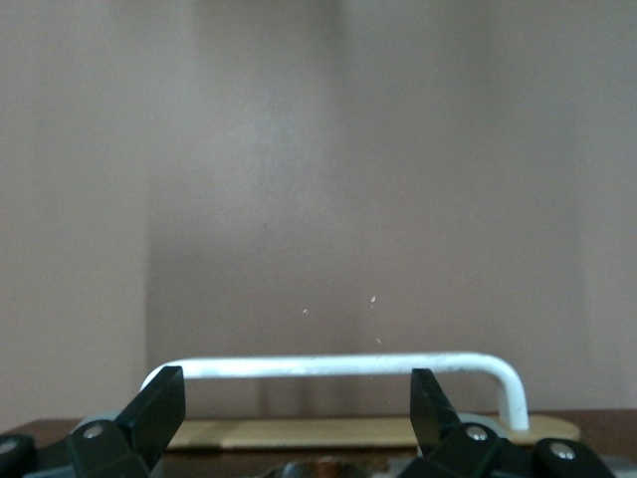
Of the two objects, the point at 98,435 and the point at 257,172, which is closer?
the point at 98,435

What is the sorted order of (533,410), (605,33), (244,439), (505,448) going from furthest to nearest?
(605,33)
(533,410)
(244,439)
(505,448)

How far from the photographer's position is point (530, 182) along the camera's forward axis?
30.9 cm

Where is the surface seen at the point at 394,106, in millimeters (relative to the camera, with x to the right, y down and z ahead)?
(61, -114, 319)

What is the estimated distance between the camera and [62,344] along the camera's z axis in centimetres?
31.7

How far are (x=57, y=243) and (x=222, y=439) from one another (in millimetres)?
234

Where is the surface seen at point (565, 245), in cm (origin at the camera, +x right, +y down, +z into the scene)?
(19.4, 0.2, 30.4)

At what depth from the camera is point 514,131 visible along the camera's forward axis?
313 millimetres

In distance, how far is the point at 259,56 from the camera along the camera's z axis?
1.077 feet

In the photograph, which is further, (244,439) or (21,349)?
(21,349)

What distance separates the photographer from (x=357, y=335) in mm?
307

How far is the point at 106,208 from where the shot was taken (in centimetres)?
32.5

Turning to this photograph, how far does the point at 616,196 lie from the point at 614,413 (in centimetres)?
16.3

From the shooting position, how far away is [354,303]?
309 millimetres

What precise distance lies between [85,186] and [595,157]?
424 millimetres

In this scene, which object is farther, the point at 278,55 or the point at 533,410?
the point at 278,55

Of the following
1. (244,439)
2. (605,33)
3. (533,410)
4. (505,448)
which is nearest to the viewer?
(505,448)

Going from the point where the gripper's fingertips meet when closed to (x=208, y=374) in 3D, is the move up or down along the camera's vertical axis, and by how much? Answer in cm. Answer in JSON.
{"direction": "down", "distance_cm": 2.4}

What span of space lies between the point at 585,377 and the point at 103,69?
47.3cm

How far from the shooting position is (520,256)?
0.305m

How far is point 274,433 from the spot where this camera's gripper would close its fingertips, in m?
0.060

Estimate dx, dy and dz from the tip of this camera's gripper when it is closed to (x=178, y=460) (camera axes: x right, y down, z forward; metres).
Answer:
(-0.062, 0.048, 0.029)

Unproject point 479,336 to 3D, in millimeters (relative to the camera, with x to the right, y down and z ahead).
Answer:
(124, 73, 302)

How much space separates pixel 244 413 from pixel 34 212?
0.247 m

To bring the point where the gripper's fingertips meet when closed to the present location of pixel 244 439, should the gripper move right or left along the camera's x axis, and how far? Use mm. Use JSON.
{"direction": "left", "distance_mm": 30}

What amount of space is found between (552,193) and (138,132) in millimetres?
347

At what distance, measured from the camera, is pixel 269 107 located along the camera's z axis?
32.5 cm
